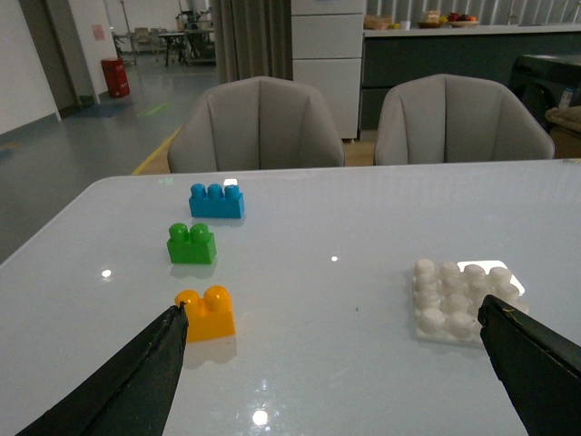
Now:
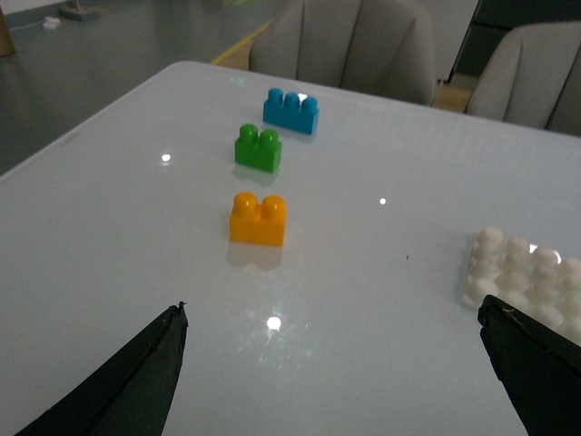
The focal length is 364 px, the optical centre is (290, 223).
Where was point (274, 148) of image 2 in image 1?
[206, 240]
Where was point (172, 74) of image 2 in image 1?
[95, 193]
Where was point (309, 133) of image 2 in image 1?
[238, 217]
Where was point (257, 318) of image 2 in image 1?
[224, 418]
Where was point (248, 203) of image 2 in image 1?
[190, 300]
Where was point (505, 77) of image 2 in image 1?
[397, 127]
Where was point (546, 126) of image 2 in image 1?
[444, 159]
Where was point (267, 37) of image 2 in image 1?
[181, 140]
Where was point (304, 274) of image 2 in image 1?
[263, 356]
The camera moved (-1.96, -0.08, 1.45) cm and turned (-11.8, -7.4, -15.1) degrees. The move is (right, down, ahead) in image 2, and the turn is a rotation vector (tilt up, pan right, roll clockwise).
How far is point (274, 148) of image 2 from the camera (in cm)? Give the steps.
Same point in image 1: (206, 240)
Lens distortion: small
Corrected for the turn = (206, 240) rotated by (11.8, 7.4, 15.1) degrees = (261, 149)
Disparity in x = 261 - 274 = -13 px
Pixels from centre = 261 - 290 = -29 px
Depth = (focal length * move right - pixels from centre * move ahead) / disparity = (364 * (-1.96) - (-29) * 1.45) / (-13) = (-713.44 - (-42.05)) / (-13) = -671.39 / (-13) = 51.6 cm
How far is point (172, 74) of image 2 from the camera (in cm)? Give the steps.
Same point in image 1: (95, 193)
Lens distortion: small
Corrected for the turn = (95, 193) rotated by (11.8, 7.4, 15.1) degrees = (167, 75)
Disparity in x = 167 - 172 = -5 px, too small to triangulate
Estimated depth ~ 83.2 cm
